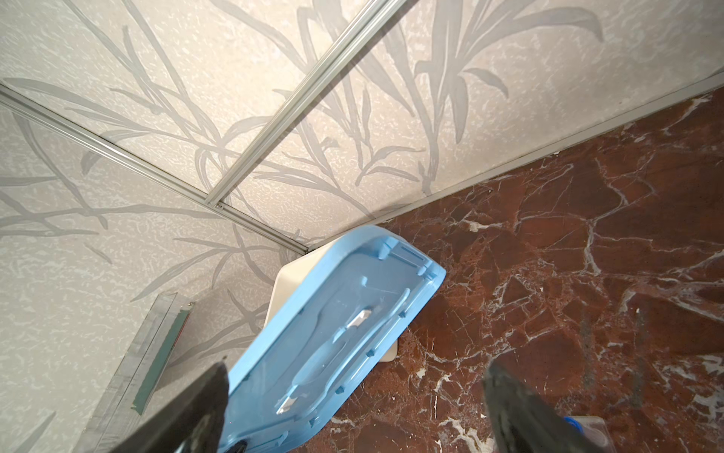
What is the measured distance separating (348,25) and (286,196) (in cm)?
50.8

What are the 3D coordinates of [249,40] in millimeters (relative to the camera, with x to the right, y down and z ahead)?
(-180, -307, 445)

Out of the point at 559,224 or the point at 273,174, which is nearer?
the point at 559,224

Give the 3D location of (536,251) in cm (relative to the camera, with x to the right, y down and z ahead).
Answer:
(31.0, 3.7, 43.0)

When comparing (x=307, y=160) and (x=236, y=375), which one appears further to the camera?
(x=307, y=160)

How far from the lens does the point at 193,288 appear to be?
0.794m

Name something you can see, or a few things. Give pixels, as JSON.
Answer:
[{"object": "lid", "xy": [344, 333]}]

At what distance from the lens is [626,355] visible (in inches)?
12.29

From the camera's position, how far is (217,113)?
58.4 cm

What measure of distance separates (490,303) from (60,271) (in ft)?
3.147

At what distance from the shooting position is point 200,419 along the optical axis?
7.7 centimetres

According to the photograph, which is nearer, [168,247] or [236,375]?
[236,375]

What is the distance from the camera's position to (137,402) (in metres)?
0.600

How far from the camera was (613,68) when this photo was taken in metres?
0.395

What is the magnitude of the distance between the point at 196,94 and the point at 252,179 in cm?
25.8

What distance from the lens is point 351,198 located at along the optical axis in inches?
30.33

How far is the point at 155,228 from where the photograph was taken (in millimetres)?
766

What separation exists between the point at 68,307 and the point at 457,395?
0.878 m
